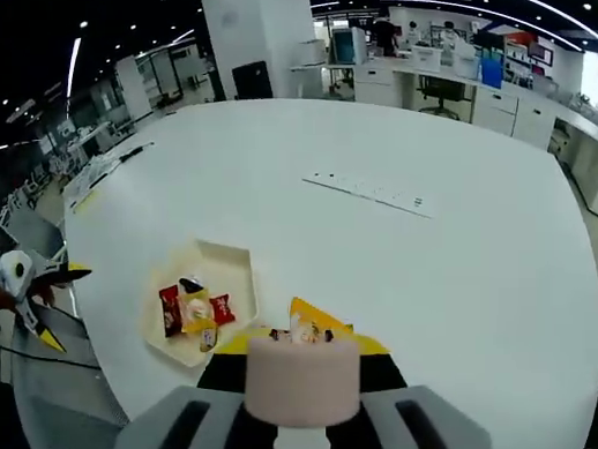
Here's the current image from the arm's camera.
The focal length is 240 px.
### how much further is the point at (228, 69) than the point at (271, 122) from the cam
[m] A rough figure will do. Number only.
1.9

### Please report the distance between the lens and the point at (464, 80). [m] A rough figure will do. Number only.
1.4

### depth from camera for the point at (161, 246)
[m] A rough figure will do. Number only.
0.5

